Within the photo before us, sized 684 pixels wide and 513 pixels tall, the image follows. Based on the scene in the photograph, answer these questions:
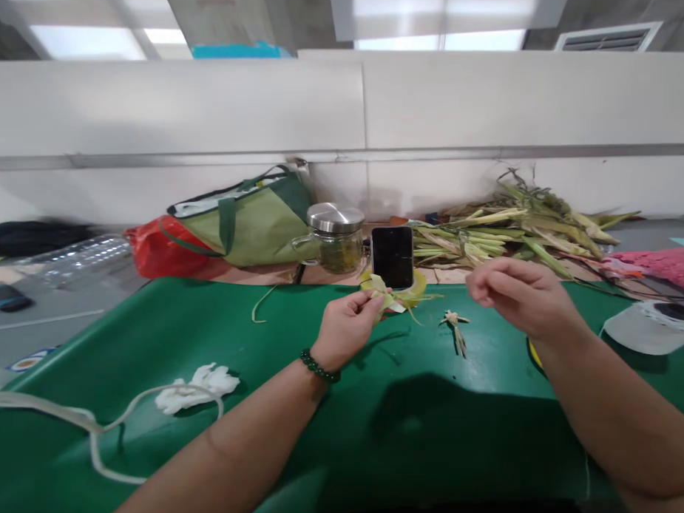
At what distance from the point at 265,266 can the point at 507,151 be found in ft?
2.346

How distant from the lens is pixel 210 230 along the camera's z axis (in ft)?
1.456

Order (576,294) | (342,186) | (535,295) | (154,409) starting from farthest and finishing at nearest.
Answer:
(342,186) > (576,294) > (154,409) > (535,295)

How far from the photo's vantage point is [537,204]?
0.523m

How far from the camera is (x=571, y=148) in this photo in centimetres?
51.7

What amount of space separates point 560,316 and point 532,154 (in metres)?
0.630

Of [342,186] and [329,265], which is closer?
[329,265]

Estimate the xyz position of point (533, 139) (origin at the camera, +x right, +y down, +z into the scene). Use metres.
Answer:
(0.473, -0.386, 0.513)

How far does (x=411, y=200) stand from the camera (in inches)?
26.79

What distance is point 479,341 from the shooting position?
0.331 metres

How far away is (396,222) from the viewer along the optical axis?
74.7cm

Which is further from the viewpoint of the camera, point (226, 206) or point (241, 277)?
point (241, 277)

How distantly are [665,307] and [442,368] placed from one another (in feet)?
1.071

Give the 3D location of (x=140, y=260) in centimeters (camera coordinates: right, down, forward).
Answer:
(-41.0, 1.1, 54.0)

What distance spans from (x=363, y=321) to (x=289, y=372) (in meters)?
0.099

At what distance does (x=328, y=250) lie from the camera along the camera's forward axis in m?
0.479

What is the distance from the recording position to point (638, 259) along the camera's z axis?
0.427 m

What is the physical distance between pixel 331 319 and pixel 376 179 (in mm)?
541

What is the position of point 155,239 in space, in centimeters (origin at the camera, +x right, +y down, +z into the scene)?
(-41.4, -4.9, 58.6)

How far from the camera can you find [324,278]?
1.679ft

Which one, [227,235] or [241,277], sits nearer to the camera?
[227,235]

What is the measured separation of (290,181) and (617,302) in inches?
28.99

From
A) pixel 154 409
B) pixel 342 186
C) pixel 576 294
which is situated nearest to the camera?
pixel 154 409
